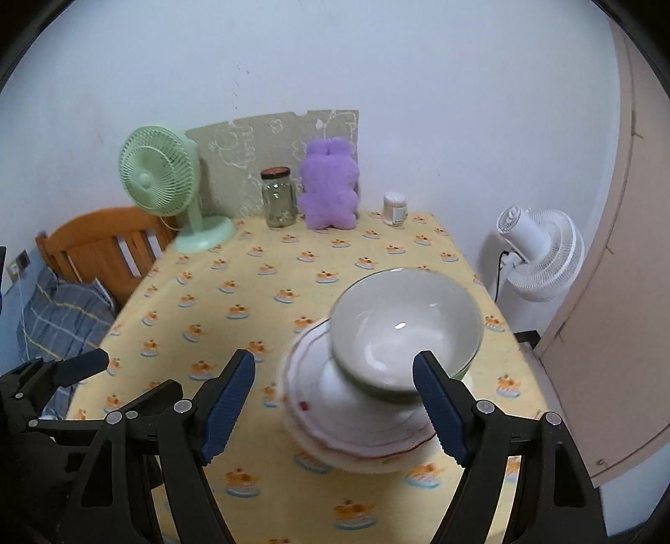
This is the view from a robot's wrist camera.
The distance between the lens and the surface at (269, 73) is 44.9 cm.
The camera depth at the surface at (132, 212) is 61.2 cm.
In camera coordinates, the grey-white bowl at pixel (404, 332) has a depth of 23.7 cm.
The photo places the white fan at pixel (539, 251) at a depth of 53.0 cm.
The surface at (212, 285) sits 45.2 cm from the camera.
